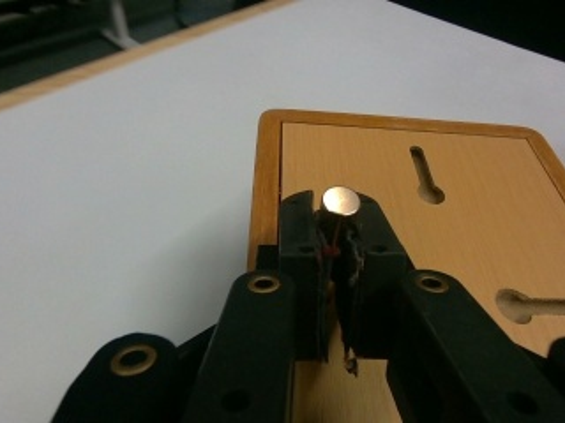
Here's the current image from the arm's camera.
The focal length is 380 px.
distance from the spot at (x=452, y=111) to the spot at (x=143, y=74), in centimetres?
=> Best guess: 27.1 cm.
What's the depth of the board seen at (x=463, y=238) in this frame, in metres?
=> Estimated at 0.105 m.
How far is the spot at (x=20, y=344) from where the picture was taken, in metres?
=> Depth: 0.175 m.
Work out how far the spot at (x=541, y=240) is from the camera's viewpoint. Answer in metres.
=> Maybe 0.106 m.
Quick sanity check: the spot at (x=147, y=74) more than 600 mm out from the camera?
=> no
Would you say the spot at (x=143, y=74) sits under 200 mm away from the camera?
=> no
